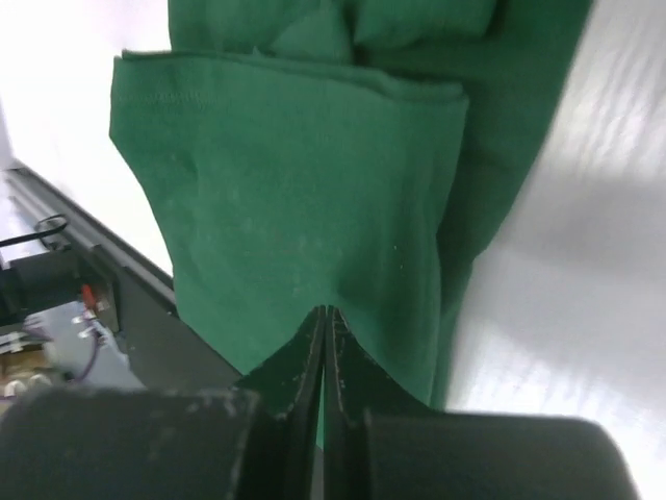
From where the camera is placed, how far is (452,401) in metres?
0.20

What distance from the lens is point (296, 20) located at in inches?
6.62

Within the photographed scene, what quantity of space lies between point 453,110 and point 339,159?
5.0 cm

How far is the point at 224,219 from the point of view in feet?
0.73

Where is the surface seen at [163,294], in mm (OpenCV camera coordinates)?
(-153, 31, 359)

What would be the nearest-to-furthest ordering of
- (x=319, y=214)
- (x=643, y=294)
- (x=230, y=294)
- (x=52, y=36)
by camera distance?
1. (x=643, y=294)
2. (x=319, y=214)
3. (x=230, y=294)
4. (x=52, y=36)

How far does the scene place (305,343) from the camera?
10.8 cm

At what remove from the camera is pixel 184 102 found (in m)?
0.21

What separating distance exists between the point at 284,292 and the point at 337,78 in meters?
0.11

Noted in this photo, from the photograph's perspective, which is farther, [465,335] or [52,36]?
[52,36]

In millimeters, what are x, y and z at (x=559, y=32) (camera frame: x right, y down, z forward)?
(69, -70, 123)

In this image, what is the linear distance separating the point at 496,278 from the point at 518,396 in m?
0.05

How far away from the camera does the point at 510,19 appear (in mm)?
125

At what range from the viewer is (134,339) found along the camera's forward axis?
1.405ft

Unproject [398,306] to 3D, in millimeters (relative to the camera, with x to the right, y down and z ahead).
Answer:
(25, 19, 163)

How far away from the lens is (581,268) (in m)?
0.14

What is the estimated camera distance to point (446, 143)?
0.441ft

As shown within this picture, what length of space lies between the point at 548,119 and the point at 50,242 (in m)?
0.54

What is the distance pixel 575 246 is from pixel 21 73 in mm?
529

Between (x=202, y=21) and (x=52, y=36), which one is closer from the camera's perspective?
(x=202, y=21)

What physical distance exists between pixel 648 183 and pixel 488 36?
6.9 centimetres

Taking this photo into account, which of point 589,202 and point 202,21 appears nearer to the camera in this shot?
point 589,202

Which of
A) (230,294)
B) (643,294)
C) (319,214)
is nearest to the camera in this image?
(643,294)
